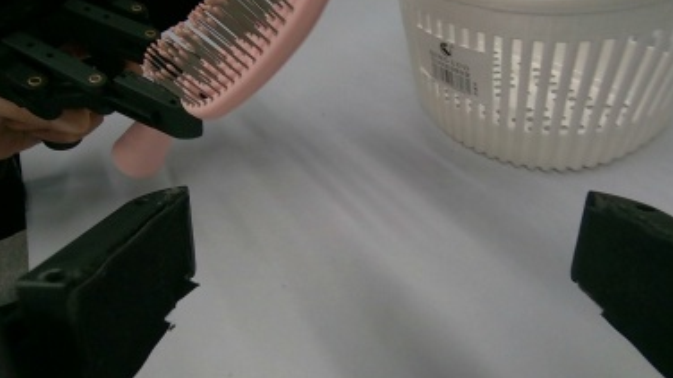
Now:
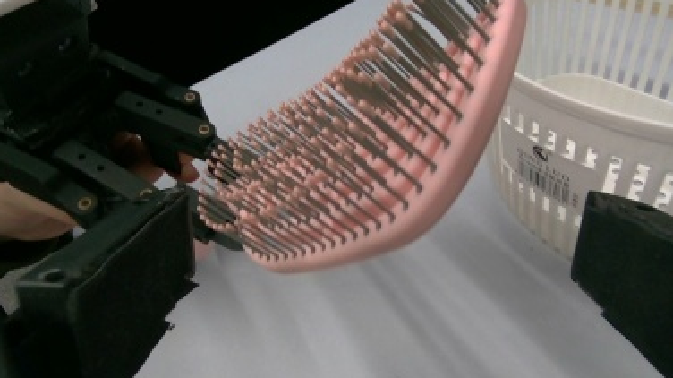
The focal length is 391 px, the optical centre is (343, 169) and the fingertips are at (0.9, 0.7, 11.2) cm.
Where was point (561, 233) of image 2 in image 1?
[469, 126]
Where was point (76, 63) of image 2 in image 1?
out of view
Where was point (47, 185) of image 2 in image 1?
out of view
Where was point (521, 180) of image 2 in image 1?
[437, 83]
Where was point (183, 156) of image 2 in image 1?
[129, 63]
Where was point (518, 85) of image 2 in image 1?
out of view
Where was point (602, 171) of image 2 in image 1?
[490, 52]
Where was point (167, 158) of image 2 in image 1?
[111, 67]
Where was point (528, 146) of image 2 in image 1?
[436, 44]
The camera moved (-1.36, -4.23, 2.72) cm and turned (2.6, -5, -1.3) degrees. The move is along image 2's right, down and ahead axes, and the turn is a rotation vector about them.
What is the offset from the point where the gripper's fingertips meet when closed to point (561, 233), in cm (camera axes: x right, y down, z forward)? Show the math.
In image 1: (469, 126)
Lens distortion: small
Corrected for the turn = (469, 126) rotated by (-2.6, 5, 1.3) degrees = (508, 146)
Disparity in y = 146 - 233 = -87 px
Pixels from centre = 146 - 169 = -23 px
Depth = (focal length × move down - pixels from centre × move ahead) / disparity = (391 × (-4.23) - (-23) × 2.72) / (-87) = (-1653.93 - (-62.56)) / (-87) = -1591.37 / (-87) = 18.3 cm
Right of the camera = (x - centre x) × depth / focal length = (561 - 343) × 18.3 / 391 = 10.2 cm
Down from the camera = (y - centre y) × depth / focal length = (233 - 169) × 18.3 / 391 = 3.0 cm
Offset = (right, down, depth) - fingertips = (10.2, 3.0, 18.3) - (0.9, 0.7, 11.2) = (9.3, 2.3, 7.1) cm
Between the fingers? no
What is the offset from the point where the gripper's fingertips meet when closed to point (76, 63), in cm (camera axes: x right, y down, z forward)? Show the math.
In image 1: out of view, so can't triangulate
Depth by eye ≈ 15.9 cm
Right of the camera ≈ -11.0 cm
Down from the camera ≈ -4.4 cm
Offset = (right, down, depth) - fingertips = (-11.0, -4.4, 15.9) - (0.9, 0.7, 11.2) = (-11.9, -5.1, 4.7) cm
Between the fingers? no
